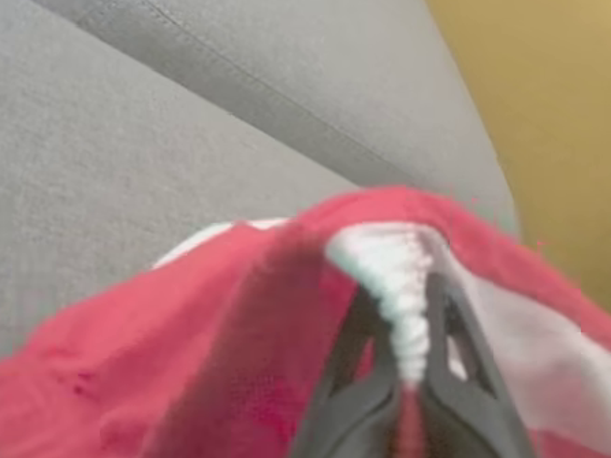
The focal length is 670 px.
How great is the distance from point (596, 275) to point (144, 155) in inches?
24.58

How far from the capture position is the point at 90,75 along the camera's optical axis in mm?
323

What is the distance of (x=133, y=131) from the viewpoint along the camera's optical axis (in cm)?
30.9

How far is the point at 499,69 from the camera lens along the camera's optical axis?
3.316 feet

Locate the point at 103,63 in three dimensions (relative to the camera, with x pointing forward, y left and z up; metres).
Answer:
(0.343, 0.097, 0.080)

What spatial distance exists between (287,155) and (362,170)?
20.4 centimetres

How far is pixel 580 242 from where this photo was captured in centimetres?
77.3

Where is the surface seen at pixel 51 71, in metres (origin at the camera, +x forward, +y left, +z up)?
(0.300, 0.106, 0.066)

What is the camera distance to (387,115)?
636mm

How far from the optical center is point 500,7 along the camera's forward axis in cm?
107.6

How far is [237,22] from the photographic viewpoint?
21.40 inches

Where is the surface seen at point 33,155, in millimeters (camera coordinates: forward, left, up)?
(254, 96, 26)

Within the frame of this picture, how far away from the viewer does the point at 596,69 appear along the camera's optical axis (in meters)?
0.863

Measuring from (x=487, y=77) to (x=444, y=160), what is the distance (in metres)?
0.403

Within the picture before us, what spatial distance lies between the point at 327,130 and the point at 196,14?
14.0cm

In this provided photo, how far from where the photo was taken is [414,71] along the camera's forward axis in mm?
752
